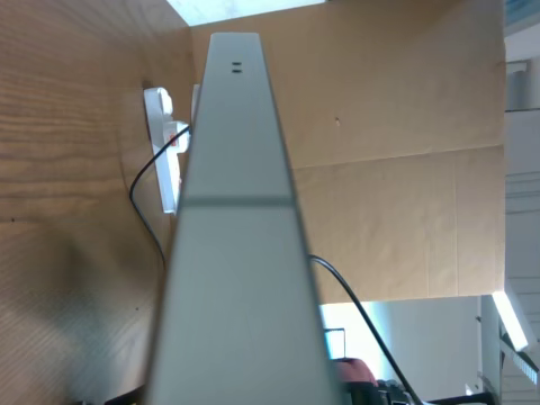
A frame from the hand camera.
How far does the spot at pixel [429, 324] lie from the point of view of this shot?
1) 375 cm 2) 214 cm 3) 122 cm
1) 375 cm
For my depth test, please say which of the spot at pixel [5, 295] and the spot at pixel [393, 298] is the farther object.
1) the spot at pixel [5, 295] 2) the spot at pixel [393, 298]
2) the spot at pixel [393, 298]
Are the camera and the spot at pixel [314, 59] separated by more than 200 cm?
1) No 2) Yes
1) No
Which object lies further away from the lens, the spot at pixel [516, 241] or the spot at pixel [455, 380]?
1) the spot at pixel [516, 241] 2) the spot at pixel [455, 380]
2) the spot at pixel [455, 380]
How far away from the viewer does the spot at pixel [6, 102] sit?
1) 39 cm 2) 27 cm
2) 27 cm
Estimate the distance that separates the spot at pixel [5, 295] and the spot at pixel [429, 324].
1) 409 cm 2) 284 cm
1) 409 cm
